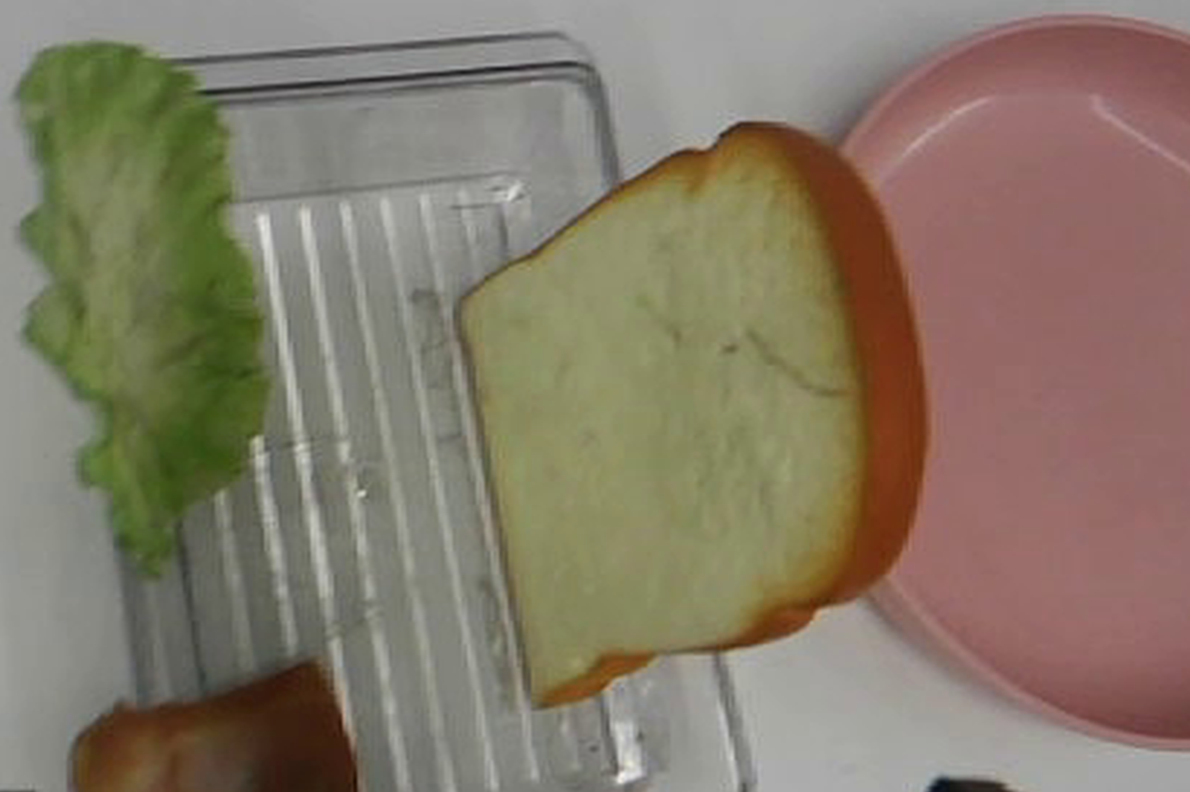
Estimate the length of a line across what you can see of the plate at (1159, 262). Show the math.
Actual size ≈ 20.7 cm
Opposite edges: (1118, 23), (1164, 744)
Size in pixels = sqrt((1164 - 1118)^2 + (744 - 23)^2) = 722 px
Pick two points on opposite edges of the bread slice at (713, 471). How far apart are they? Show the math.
Actual size ≈ 10.2 cm
Opposite edges: (656, 165), (746, 641)
Size in pixels = sqrt((746 - 656)^2 + (641 - 165)^2) = 484 px
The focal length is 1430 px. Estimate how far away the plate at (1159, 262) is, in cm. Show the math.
Depth = focal length * actual size / size in pixels = 1430 * 20.7 / 722 = 41.0 cm
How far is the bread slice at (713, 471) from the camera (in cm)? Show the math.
Depth = focal length * actual size / size in pixels = 1430 * 10.2 / 484 = 30.1 cm
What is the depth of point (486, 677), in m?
0.37
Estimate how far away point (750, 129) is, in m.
0.28
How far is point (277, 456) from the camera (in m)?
0.37
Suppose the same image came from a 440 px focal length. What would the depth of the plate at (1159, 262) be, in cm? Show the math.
Depth = focal length * actual size / size in pixels = 440 * 20.7 / 722 = 12.6 cm
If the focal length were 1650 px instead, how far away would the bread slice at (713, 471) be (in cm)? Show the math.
Depth = focal length * actual size / size in pixels = 1650 * 10.2 / 484 = 34.8 cm
